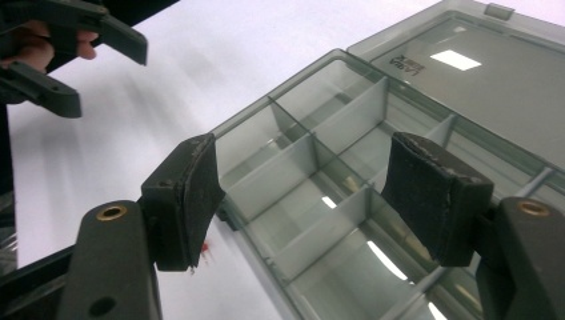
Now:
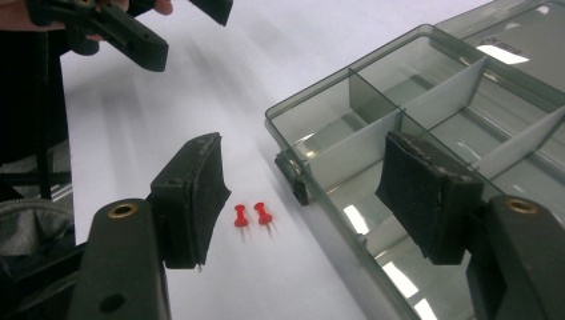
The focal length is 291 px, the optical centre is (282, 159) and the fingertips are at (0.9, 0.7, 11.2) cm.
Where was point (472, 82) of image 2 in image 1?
[380, 99]
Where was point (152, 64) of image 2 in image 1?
[67, 113]
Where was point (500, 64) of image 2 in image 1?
[398, 83]
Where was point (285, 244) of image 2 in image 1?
[220, 272]
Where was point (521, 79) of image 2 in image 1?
[415, 95]
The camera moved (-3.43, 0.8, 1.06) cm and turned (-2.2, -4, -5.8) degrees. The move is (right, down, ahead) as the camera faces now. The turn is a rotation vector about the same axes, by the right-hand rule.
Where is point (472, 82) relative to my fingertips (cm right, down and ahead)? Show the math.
Match in image 1: (380, 99)
Lens distortion: small
Corrected for the turn = (380, 99) rotated by (2.2, 4, 5.8) degrees = (411, 97)
Shift in x = 411 − 472 = -61 px
Pixels from centre = 411 − 282 = 129 px
Depth = (focal length × move right − pixels from centre × move ahead) / shift = (291 × (-3.43) − 129 × 1.06) / (-61) = (-998.13 − 136.74) / (-61) = -1134.87 / (-61) = 18.6 cm
Right of the camera ≈ 12.3 cm
Down from the camera ≈ -5.1 cm
From the fingertips = (right, down, depth) − fingertips = (12.3, -5.1, 18.6) − (0.9, 0.7, 11.2) = (11.4, -5.8, 7.4) cm
Would the fingertips close on that exact spot? no
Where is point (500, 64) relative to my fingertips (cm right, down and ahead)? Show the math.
Match in image 1: (398, 83)
Lens distortion: small
Corrected for the turn = (398, 83) rotated by (2.2, 4, 5.8) degrees = (432, 82)
Shift in x = 432 − 500 = -68 px
Pixels from centre = 432 − 282 = 150 px
Depth = (focal length × move right − pixels from centre × move ahead) / shift = (291 × (-3.43) − 150 × 1.06) / (-68) = (-998.13 − 159) / (-68) = -1157.13 / (-68) = 17.0 cm
Right of the camera ≈ 12.9 cm
Down from the camera ≈ -5.7 cm
From the fingertips = (right, down, depth) − fingertips = (12.9, -5.7, 17.0) − (0.9, 0.7, 11.2) = (12.0, -6.4, 5.8) cm
Would the fingertips close on that exact spot? no
